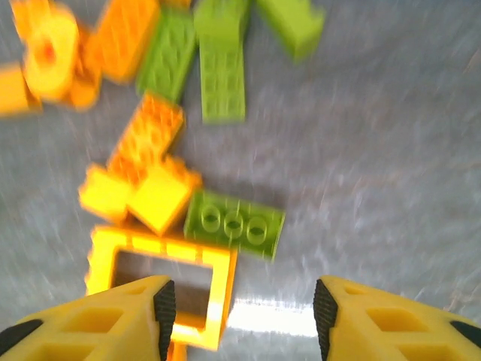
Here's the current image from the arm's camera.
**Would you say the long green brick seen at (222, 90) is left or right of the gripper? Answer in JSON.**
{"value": "left"}

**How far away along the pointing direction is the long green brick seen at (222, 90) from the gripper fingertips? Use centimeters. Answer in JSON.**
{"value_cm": 14.9}

